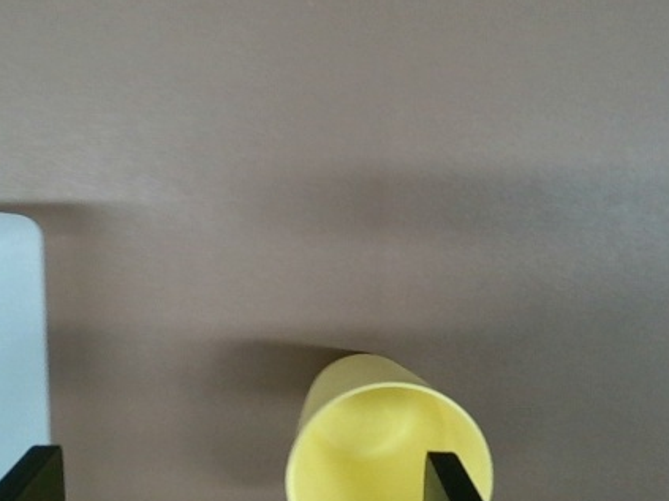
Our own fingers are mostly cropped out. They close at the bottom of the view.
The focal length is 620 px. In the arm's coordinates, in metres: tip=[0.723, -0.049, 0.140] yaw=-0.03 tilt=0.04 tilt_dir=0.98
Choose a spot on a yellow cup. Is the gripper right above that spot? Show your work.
Yellow cup: pixel (370, 421)
Spot straight below the gripper: (257, 362)
Offset right in the picture ≈ 0.056 m
Offset up in the picture ≈ -0.030 m
Picture right, in the arm's axes = (cos(yaw), sin(yaw)) = (cos(-0.03), sin(-0.03)) = (1.000, -0.030)
Picture up, in the arm's axes = (-sin(yaw), cos(yaw)) = (0.030, 1.000)
Move = offset right × picture right + offset up × picture up = 0.056 × (1.000, -0.030) + (-0.030) × (0.030, 1.000) = (0.055, -0.032) m
Goal = tip + move = (0.723, -0.049) + (0.055, -0.032) = (0.778, -0.081) m
Distance to move = √(0.055² + (-0.032)²) = 0.064 m
Lined up (within 0.02 m)? 0.064 ≥ 0.02, so no
